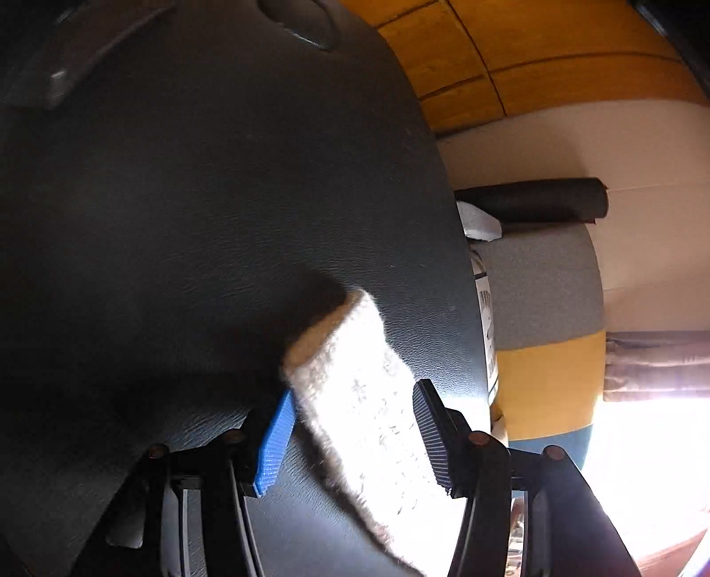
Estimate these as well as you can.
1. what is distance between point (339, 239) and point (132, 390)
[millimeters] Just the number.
137
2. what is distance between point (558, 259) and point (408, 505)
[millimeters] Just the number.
894
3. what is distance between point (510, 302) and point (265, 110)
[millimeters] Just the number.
896
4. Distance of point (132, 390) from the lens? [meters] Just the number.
0.069
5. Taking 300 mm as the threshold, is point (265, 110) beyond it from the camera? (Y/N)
N
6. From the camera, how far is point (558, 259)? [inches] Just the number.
28.3
